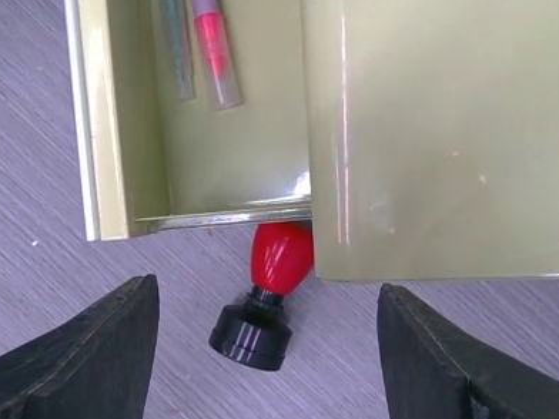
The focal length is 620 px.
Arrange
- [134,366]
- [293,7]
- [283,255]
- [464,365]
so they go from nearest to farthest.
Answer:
[464,365]
[134,366]
[293,7]
[283,255]

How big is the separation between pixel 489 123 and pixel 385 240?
3.9 cm

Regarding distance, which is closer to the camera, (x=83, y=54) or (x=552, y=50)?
(x=552, y=50)

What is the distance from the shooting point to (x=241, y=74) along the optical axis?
0.267 m

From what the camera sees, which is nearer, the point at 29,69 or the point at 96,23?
the point at 96,23

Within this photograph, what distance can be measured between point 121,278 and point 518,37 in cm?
26.1

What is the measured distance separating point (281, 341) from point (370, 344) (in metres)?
0.059

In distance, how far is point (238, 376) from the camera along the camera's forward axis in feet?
1.143

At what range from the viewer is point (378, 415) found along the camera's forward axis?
34.4cm

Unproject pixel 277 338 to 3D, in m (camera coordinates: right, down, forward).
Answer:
(-0.001, 0.066, 0.312)

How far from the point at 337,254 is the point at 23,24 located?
0.896 feet

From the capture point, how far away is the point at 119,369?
0.114 m

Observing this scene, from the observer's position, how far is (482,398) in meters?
0.078

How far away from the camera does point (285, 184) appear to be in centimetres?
26.7

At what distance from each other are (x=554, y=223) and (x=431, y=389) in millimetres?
76

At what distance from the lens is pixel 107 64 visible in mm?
211

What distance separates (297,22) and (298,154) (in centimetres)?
5.6

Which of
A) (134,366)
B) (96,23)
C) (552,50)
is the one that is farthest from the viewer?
(96,23)

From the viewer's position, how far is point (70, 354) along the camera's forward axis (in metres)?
0.096

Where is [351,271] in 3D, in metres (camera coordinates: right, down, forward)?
(0.019, 0.017, 0.165)

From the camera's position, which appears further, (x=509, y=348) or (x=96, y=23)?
(x=509, y=348)

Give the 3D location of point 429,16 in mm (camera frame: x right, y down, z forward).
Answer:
(38, -49, 158)

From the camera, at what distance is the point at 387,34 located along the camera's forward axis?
0.527 feet
